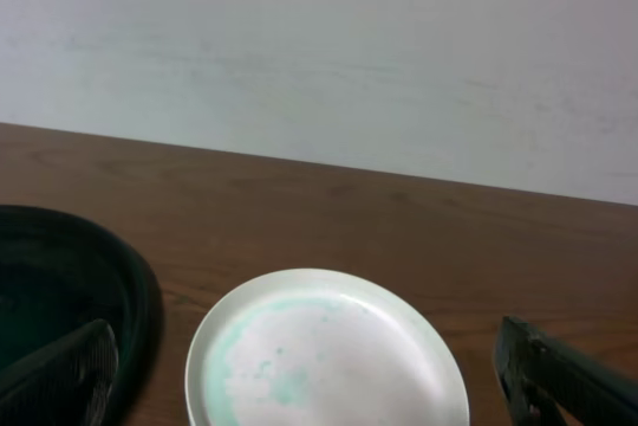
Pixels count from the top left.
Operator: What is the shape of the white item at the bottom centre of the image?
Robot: Round, with a raised rim
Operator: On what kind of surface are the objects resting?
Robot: A brown, wood-grained surface
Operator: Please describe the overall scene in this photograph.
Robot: A white dish with pale green stains lies on a brown wooden surface, with part of a dark green, rounded object to its left. Dark gripper fingers intrude at the lower left and lower right edges. A plain, pale surface fills the background.
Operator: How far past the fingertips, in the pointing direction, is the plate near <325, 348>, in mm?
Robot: 149 mm.
